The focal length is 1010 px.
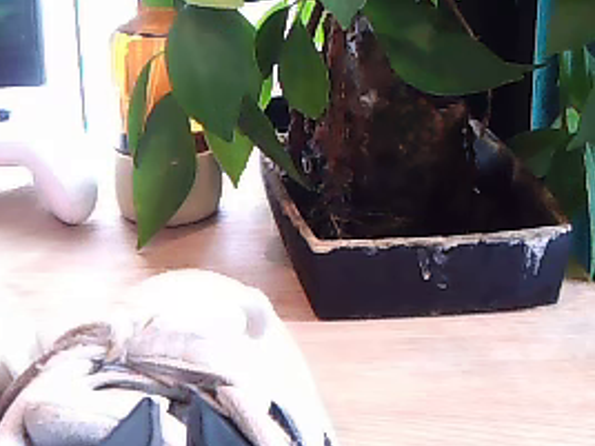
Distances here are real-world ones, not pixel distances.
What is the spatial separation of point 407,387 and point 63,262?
0.202m

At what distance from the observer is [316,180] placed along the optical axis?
53.1 centimetres

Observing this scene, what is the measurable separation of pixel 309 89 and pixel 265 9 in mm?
42

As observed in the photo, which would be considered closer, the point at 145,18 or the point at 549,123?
the point at 145,18

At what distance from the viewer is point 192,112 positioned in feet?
1.492

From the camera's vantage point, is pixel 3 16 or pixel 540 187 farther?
pixel 540 187

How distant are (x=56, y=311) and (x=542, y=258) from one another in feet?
0.748

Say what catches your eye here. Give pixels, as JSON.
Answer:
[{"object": "amber bottle", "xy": [147, 54]}, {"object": "potted plant", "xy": [411, 234]}]

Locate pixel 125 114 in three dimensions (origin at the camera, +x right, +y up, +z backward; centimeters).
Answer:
(-9.5, 6.0, -55.0)

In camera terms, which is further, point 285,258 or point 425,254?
point 285,258

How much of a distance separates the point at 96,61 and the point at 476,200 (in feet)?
0.734

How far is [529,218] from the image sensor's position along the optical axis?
50.8cm

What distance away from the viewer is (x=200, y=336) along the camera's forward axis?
0.263m

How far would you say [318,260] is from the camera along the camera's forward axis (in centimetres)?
46.2

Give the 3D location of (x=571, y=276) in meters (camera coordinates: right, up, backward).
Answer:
(0.133, -0.026, -0.522)

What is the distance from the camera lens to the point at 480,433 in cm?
40.4

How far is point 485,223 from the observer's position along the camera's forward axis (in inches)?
21.17

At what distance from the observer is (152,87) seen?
53.0 cm
